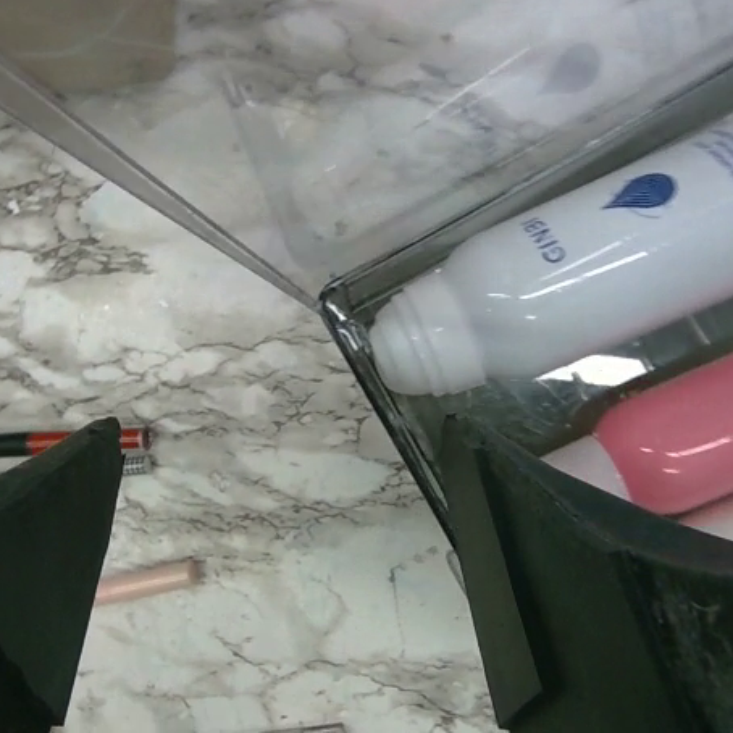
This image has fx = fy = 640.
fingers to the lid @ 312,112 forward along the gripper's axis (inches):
8.8
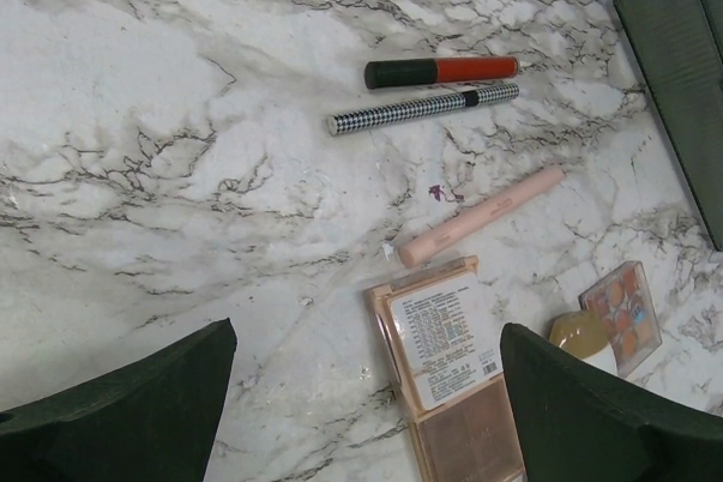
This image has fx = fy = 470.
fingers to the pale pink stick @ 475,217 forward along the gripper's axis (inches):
4.7
